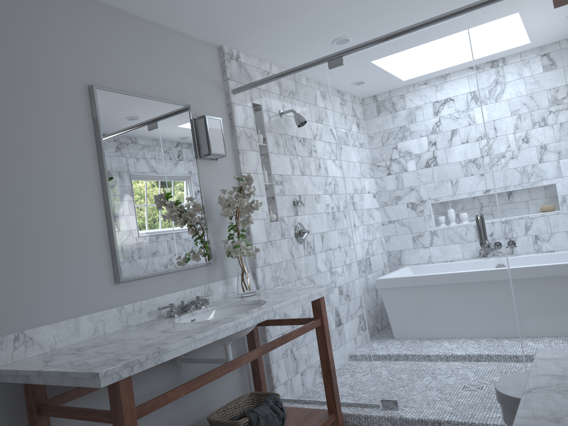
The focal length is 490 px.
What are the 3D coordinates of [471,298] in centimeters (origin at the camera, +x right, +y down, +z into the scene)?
(205, 93, 540)

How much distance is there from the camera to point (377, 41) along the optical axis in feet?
9.21

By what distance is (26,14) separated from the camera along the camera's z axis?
2.20 metres

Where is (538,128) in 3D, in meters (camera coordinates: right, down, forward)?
(3.34, -1.11, 6.46)

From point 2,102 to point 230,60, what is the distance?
169 cm

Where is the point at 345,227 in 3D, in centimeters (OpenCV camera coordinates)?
(82, 19, 654)

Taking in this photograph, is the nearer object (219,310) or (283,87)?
(219,310)

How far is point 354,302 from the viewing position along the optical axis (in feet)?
20.2

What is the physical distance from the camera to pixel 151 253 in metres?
2.57

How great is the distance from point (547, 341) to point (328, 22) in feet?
12.6

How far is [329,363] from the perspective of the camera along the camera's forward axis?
280 cm

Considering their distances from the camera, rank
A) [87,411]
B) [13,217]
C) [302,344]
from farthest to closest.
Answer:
[302,344] > [13,217] > [87,411]

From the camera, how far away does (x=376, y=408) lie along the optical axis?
2911mm

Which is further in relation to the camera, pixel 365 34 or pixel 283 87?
pixel 283 87

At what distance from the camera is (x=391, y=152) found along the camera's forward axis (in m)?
7.36

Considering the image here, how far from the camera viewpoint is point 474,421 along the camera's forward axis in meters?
2.53

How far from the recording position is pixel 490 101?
6.88 m

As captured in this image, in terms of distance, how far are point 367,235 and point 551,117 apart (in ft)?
9.34

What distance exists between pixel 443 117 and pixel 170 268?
5.59 meters

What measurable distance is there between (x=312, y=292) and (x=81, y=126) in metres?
1.45

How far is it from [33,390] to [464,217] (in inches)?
223

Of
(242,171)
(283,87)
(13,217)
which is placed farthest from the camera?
(283,87)

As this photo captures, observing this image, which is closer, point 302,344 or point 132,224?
point 132,224
